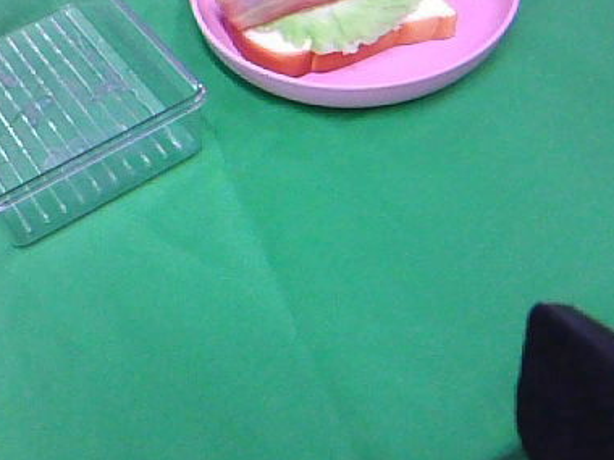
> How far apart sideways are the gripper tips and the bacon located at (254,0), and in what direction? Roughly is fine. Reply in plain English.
2 centimetres to the right to line up with the bacon located at (254,0).
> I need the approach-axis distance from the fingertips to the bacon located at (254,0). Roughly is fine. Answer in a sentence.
That'd be 41 centimetres.
